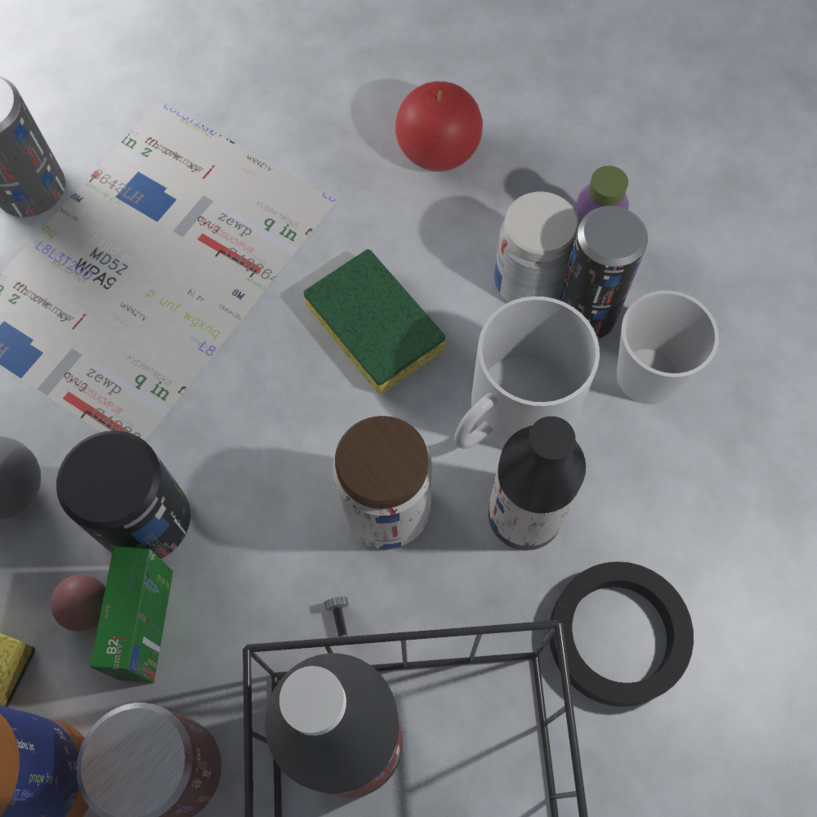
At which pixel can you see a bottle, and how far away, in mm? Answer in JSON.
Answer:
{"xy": [536, 484], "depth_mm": 669}

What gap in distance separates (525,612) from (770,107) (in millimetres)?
547

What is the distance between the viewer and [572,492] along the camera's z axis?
0.682m

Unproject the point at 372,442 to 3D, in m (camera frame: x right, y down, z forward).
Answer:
(-0.026, 0.024, 0.703)

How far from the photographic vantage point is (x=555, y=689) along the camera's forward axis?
75.5 centimetres

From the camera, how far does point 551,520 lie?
0.718 m

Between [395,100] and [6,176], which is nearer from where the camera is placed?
[6,176]

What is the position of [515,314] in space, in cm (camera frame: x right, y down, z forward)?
(8.4, -7.3, 78.0)

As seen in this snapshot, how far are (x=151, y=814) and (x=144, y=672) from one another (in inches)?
5.00

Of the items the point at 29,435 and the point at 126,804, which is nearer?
the point at 126,804

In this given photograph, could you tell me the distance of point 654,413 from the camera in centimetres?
83.9

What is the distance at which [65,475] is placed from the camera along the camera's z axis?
0.707m

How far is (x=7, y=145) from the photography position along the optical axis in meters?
0.827

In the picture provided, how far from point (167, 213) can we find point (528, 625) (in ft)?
1.705

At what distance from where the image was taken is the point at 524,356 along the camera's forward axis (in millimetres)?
856

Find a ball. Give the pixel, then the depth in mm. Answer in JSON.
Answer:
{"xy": [78, 602], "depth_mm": 741}

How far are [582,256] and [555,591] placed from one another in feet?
0.854

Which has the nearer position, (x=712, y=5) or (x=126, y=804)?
(x=126, y=804)

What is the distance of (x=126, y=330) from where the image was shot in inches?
34.37
